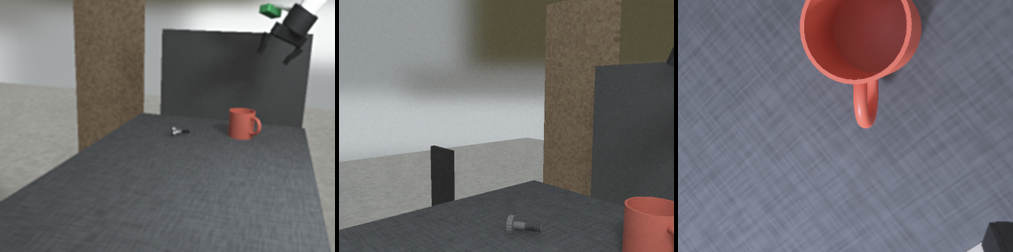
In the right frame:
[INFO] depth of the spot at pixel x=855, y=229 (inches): 15
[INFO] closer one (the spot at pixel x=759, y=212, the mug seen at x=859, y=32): mug seen at x=859, y=32
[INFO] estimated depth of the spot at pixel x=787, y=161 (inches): 15
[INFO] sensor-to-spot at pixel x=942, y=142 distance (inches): 14
